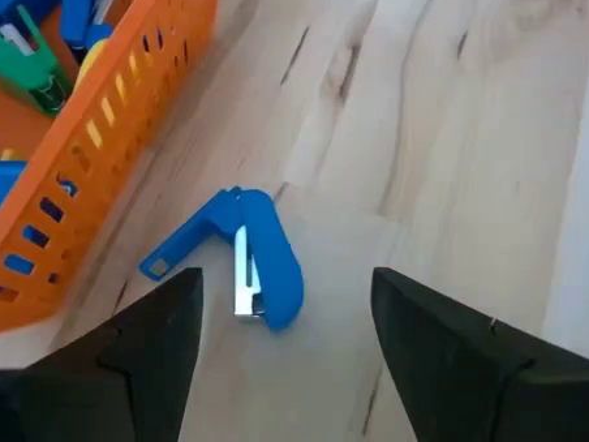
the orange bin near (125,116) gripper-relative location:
Left 1.8 inches, up 1.6 inches and forward 0.9 inches
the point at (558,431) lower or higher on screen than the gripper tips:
Lower
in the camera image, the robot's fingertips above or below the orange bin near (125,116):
Below
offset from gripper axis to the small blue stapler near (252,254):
Left 0.4 inches and up 0.2 inches
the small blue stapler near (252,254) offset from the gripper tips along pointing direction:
0.4 inches
